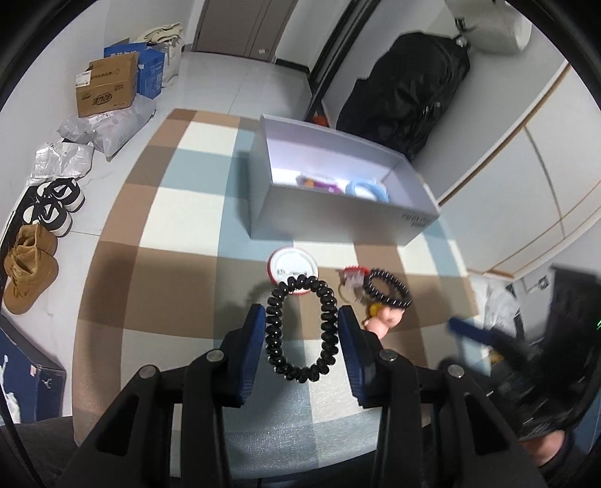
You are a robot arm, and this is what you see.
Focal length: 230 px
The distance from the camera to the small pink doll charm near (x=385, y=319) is 17 centimetres.
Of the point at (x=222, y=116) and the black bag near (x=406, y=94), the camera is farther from the black bag near (x=406, y=94).
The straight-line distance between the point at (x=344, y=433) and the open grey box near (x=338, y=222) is 17 centimetres.
